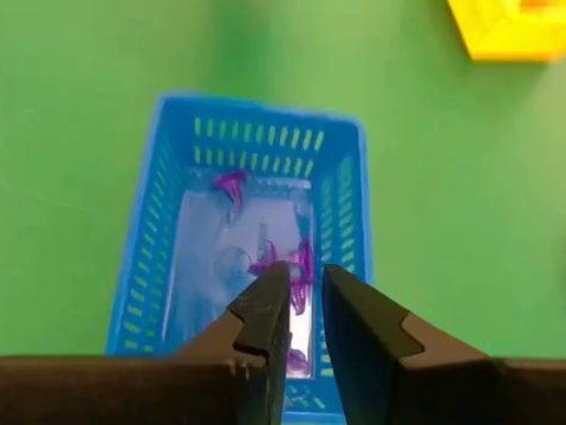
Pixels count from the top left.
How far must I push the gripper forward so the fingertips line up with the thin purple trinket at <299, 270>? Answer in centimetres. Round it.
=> 11
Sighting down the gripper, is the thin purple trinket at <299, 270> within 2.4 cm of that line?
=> no
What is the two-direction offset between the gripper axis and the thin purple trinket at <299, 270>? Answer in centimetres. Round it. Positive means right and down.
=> 1, 6
